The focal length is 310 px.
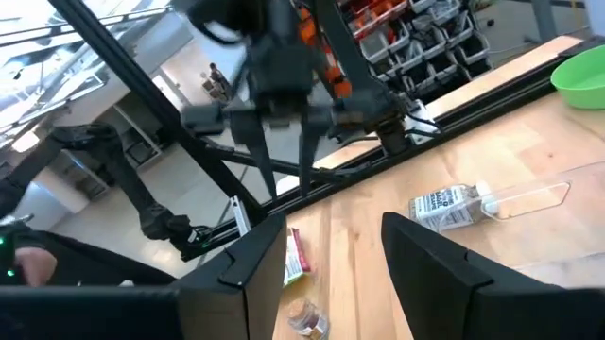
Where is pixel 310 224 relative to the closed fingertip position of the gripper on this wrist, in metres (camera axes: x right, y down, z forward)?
(0.002, 0.092, 0.531)

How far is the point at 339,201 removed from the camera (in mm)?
642

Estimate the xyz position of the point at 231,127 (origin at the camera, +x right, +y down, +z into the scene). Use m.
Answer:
(-0.069, -0.042, 0.285)

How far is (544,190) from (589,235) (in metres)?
0.082

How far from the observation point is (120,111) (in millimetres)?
5225

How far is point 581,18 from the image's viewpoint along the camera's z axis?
2.030 meters

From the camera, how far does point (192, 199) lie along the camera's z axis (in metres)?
4.019

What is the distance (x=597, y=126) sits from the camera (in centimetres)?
41.8

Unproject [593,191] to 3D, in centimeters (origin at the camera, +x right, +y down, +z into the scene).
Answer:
(34.0, 2.3, 35.5)

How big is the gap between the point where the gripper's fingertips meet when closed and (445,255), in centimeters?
4.4

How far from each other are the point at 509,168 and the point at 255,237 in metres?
0.487

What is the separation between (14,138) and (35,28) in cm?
161.8

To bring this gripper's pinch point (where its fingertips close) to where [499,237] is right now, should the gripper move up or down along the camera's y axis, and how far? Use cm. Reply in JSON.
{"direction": "down", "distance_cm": 6.4}

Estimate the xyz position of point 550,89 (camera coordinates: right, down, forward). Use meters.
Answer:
(0.423, -0.142, 0.517)

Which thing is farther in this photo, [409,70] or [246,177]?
[246,177]

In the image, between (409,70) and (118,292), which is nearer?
(118,292)

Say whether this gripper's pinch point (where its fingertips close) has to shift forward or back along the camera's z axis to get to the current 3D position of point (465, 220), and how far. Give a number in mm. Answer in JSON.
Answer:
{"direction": "forward", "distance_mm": 300}

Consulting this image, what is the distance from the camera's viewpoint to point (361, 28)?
196.4 centimetres

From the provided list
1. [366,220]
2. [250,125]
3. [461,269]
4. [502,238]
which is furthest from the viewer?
[366,220]

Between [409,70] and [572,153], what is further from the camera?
[409,70]

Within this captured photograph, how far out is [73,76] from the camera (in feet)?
14.941

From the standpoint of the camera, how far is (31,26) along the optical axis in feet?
12.494

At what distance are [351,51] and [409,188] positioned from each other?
268 mm

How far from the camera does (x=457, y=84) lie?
6.670 feet

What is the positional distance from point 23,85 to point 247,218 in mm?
5375

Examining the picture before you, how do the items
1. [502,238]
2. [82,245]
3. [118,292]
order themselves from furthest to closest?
[82,245] > [502,238] > [118,292]
